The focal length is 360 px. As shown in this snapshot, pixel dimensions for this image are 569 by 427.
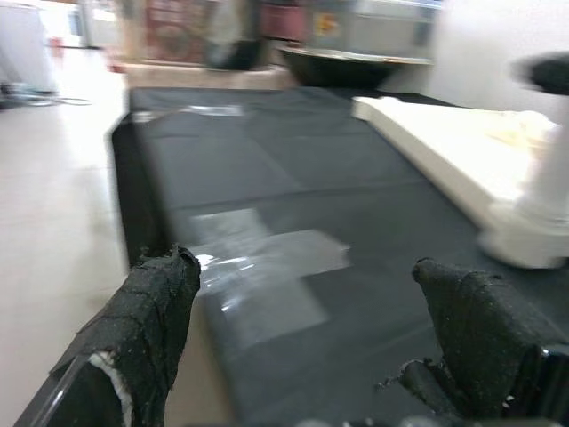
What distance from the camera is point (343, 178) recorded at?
44.9 cm

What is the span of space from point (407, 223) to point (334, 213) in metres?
0.07

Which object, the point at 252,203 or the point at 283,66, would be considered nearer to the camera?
the point at 252,203

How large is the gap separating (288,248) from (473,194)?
0.767 ft

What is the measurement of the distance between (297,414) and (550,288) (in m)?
0.24

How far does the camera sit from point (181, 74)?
1.07 meters

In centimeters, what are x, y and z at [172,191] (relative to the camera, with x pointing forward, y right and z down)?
(37.5, -11.9, -2.3)

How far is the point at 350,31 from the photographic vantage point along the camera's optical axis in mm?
906

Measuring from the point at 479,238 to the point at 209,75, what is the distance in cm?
97.8

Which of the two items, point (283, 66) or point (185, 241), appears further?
point (283, 66)

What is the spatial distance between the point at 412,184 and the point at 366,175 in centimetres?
5.7

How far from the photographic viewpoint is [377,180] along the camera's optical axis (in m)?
0.46

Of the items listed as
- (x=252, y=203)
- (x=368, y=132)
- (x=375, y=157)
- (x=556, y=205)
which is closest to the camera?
(x=556, y=205)

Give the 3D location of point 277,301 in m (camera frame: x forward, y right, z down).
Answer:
(0.247, -0.008, 0.059)

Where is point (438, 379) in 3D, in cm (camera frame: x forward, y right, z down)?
(8.5, 3.5, 3.8)

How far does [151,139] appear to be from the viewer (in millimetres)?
504

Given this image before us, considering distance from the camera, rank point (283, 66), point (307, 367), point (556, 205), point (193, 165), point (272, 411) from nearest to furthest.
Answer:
point (272, 411)
point (307, 367)
point (556, 205)
point (193, 165)
point (283, 66)

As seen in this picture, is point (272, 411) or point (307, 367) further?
point (307, 367)

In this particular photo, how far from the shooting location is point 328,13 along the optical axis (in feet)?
3.14

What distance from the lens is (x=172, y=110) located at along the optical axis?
2.040ft

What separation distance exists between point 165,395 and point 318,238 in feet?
0.82

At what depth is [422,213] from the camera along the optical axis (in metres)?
0.39

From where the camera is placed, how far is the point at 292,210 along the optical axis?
36.3 centimetres
